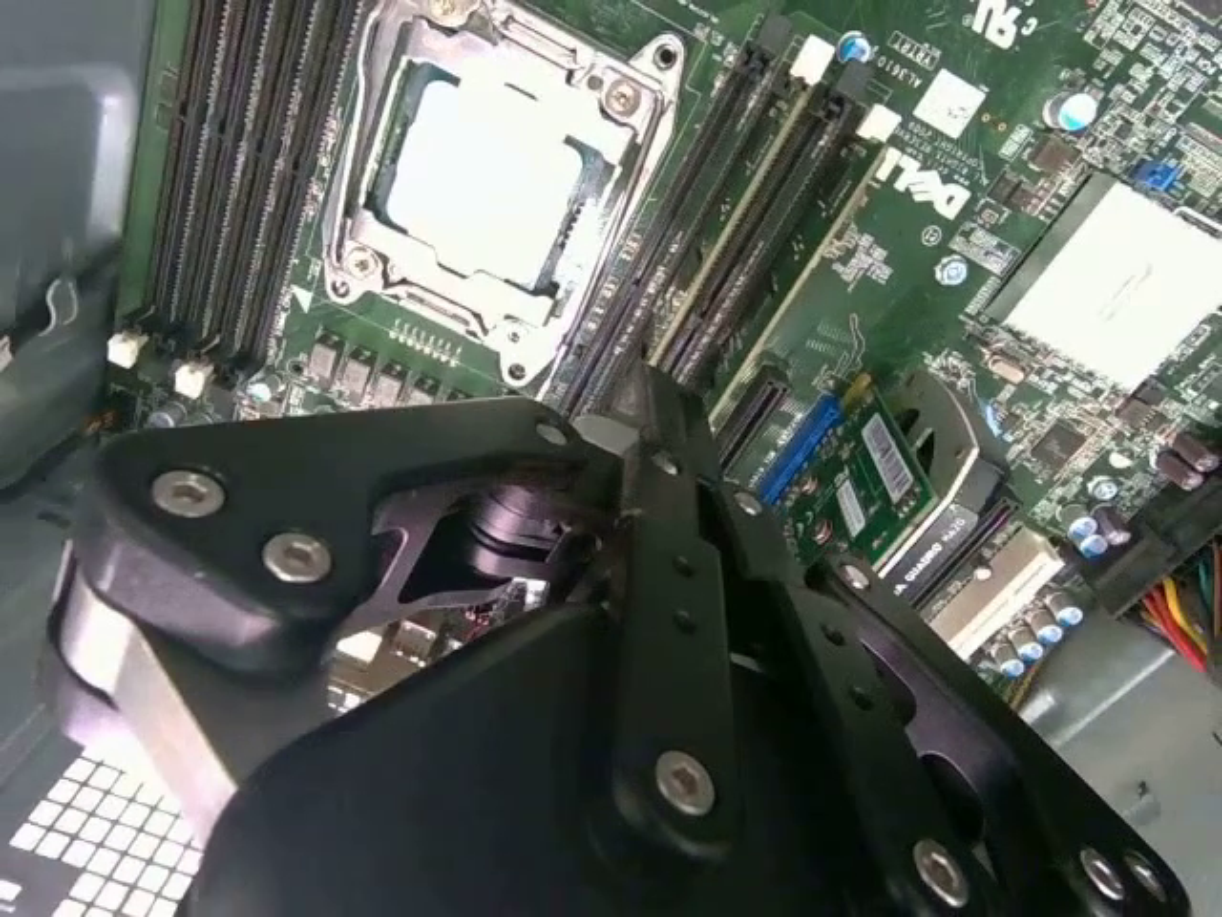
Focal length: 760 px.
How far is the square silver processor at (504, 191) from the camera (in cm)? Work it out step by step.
True span: about 7.8 cm
Edge pixels: (339, 156), (628, 218)
Span in pixels = sqrt((628 - 339)^2 + (218 - 156)^2) = 296 px
Depth = focal length * true span / span in pixels = 760 * 7.8 / 296 = 20.0 cm
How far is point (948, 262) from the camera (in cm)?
20.0
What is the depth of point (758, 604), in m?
0.11
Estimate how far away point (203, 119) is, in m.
0.20
